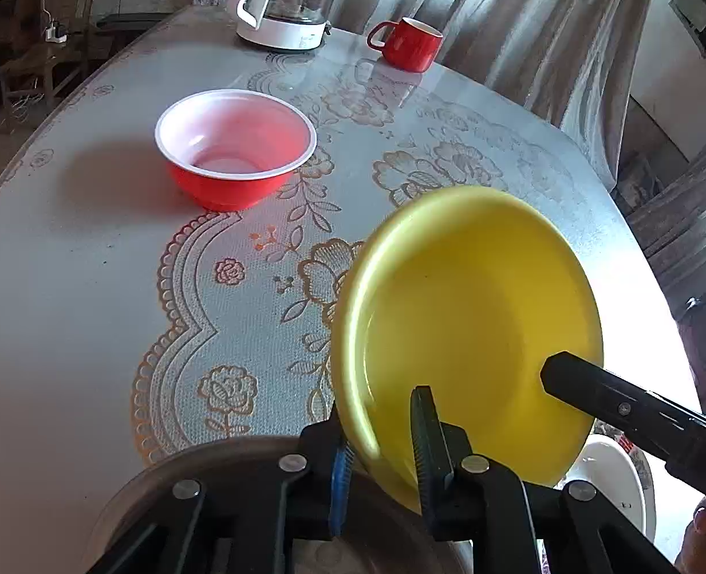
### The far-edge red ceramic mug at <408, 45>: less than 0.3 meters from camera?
Nope

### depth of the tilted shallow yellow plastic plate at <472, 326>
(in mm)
142

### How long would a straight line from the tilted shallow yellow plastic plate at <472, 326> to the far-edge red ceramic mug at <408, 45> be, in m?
0.552

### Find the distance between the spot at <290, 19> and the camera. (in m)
0.379

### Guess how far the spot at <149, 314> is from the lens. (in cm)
18.6

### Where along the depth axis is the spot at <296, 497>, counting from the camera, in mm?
69

